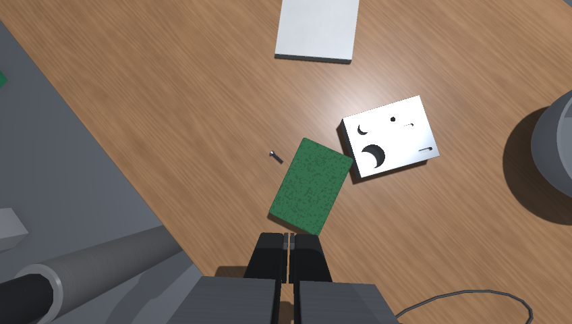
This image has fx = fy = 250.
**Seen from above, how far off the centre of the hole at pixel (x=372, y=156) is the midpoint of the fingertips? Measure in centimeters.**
10.9

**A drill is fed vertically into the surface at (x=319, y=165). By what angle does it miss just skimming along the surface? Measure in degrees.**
90

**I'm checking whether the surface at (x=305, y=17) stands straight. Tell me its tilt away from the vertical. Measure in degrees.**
90

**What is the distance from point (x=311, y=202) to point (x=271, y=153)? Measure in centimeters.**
9.2

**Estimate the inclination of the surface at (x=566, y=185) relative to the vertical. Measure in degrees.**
6

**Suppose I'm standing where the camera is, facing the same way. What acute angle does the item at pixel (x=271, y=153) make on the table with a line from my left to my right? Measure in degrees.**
42

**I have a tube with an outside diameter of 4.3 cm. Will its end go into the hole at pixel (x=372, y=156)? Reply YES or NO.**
NO

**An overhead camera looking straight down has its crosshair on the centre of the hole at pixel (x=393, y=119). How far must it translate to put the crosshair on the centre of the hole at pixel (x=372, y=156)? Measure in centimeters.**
5.3

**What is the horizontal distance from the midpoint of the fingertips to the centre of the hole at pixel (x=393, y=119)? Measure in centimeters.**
15.9

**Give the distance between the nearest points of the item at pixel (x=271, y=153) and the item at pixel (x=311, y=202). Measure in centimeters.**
1.5

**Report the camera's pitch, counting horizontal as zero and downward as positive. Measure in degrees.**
82

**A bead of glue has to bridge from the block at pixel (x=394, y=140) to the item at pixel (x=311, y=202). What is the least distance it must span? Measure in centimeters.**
0.4

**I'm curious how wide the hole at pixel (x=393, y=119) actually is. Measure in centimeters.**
0.7

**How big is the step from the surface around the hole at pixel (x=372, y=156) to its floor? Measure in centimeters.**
2.7

